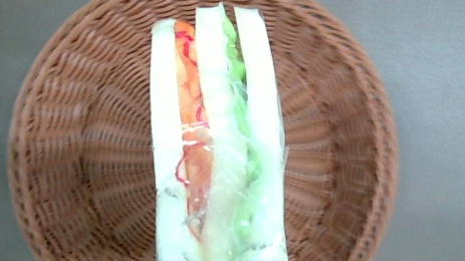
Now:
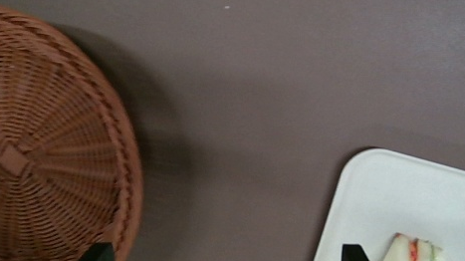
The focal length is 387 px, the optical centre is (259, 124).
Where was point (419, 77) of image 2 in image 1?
out of view
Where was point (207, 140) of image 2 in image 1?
[424, 120]
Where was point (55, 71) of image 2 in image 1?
hidden
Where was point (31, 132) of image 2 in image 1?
hidden
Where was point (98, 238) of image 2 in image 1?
[305, 243]
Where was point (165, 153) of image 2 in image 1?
hidden
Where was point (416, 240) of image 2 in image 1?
out of view
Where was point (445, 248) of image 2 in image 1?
out of view
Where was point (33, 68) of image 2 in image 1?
hidden
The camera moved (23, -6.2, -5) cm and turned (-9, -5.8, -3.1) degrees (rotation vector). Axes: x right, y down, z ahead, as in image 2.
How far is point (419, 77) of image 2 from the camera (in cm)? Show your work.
Same point in image 1: out of view, so can't triangulate
Depth by eye ≈ 33.6 cm
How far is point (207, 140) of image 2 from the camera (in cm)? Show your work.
Same point in image 1: (424, 120)
Lens distortion: small
Without the rotation = (424, 120) rotated by (9, 5.8, 3.1) degrees = (477, 67)
Disparity in x = 477 − 207 = 270 px
Pixels from centre = 477 − 259 = 218 px
Depth = (focal length × move right − pixels from centre × move ahead) ÷ disparity = (387 × 23 − 218 × (-5)) ÷ 270 = (8901 − (-1090)) ÷ 270 = 9991 ÷ 270 = 37.0 cm
